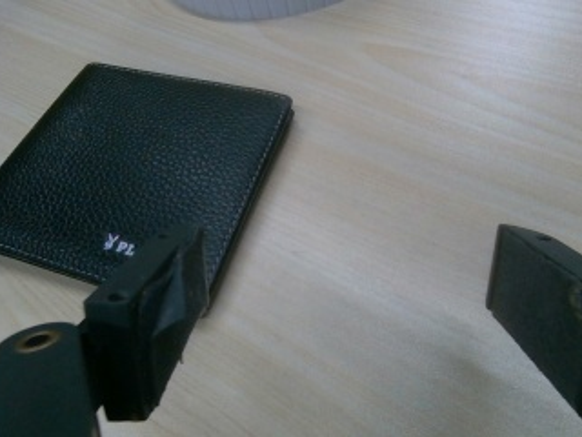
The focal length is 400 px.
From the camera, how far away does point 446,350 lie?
123 mm

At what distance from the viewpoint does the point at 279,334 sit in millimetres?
136

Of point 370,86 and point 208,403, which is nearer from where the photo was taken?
point 208,403

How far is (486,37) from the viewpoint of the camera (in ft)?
0.606

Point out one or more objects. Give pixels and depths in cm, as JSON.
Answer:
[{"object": "black leather wallet", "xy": [126, 170], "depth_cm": 17.1}]

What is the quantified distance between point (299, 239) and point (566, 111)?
0.400ft

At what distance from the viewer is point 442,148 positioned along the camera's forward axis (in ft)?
0.523

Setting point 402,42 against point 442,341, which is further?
point 402,42

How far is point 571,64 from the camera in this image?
0.549ft

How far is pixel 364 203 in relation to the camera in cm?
15.4

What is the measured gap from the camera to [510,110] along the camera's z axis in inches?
6.38

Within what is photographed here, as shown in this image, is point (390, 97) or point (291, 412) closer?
point (291, 412)

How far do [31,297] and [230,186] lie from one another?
0.092 m

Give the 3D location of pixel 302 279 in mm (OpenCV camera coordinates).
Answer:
(4, 22, 144)

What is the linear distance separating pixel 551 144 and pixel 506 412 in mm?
102

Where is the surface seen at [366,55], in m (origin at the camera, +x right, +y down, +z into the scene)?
(0.038, -0.081, 0.194)

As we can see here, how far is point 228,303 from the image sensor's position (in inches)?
5.71
